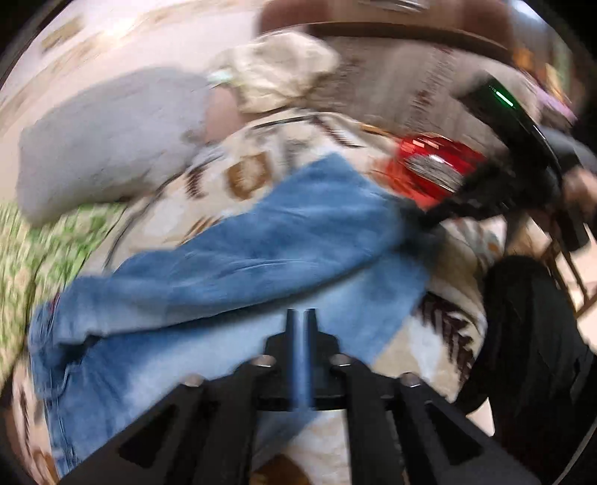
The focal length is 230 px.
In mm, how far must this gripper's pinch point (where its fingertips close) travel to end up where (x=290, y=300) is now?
75

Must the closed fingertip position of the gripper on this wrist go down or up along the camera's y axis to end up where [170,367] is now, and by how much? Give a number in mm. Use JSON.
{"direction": "down", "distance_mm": 68}

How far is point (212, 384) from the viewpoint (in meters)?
0.07

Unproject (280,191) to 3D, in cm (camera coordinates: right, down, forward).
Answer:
(-1.9, -7.3, 25.2)

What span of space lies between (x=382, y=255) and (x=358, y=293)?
0.05 m

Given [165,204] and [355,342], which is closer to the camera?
[355,342]

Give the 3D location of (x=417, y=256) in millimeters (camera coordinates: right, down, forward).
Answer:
(132, -1, 228)

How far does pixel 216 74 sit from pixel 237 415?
808 millimetres

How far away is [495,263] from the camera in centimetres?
23.2

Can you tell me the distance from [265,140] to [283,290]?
43.4 cm

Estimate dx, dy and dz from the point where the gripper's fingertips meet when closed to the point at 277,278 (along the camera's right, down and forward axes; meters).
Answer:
(-0.017, -0.016, 0.065)

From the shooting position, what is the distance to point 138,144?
34.3cm

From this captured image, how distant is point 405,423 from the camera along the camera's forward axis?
0.162ft

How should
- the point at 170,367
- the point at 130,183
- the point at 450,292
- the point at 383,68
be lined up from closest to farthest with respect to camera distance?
the point at 170,367
the point at 450,292
the point at 130,183
the point at 383,68

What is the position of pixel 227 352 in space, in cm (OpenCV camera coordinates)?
(-6.1, 8.3, 18.1)

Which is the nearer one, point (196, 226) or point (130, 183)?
point (196, 226)

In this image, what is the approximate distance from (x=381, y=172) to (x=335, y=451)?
395mm

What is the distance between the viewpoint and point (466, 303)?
0.20m

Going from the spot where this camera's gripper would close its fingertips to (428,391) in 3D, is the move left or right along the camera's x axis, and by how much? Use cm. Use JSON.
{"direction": "right", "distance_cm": 4.3}

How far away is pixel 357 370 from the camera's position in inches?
2.80

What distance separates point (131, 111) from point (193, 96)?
0.17 m

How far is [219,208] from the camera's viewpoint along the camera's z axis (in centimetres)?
35.1

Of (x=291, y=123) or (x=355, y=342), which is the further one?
(x=291, y=123)

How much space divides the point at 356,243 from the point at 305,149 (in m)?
0.30

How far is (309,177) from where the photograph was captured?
25.7 centimetres

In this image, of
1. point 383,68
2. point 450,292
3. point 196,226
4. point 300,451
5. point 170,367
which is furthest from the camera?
point 383,68

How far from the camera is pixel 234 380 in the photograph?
0.07 m
